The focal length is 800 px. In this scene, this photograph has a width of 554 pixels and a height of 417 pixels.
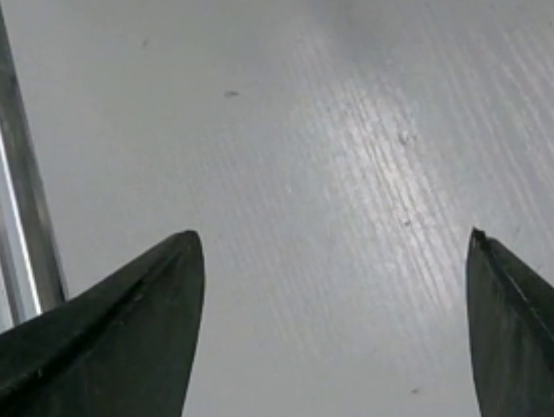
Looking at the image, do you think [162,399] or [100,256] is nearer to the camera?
[162,399]

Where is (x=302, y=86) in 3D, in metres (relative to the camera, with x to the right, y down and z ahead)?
(0.011, -0.051, 0.327)

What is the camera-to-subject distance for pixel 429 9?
30.3 cm

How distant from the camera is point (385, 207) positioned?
0.299 m

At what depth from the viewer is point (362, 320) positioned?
0.297 m

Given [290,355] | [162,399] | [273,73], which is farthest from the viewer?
[273,73]

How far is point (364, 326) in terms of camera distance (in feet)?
0.971

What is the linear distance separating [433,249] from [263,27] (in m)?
0.125

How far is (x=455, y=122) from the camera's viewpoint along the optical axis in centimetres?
29.0

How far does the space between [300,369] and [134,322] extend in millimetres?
205

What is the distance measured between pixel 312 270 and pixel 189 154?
0.081 m

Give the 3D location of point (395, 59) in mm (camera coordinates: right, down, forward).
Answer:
(47, -58, 307)

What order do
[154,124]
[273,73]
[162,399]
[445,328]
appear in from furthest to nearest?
[154,124] > [273,73] > [445,328] > [162,399]

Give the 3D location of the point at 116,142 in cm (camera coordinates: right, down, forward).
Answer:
(-7.3, -3.1, 37.4)

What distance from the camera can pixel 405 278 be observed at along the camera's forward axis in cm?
29.1

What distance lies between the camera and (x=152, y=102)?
367mm

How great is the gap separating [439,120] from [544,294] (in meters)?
0.192

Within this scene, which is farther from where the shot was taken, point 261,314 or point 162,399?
point 261,314

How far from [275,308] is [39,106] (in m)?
0.171

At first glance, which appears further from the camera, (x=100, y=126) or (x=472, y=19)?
(x=100, y=126)

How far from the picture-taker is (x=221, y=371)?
12.78 inches

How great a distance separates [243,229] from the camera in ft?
1.083

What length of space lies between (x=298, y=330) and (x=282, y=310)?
1.1 centimetres
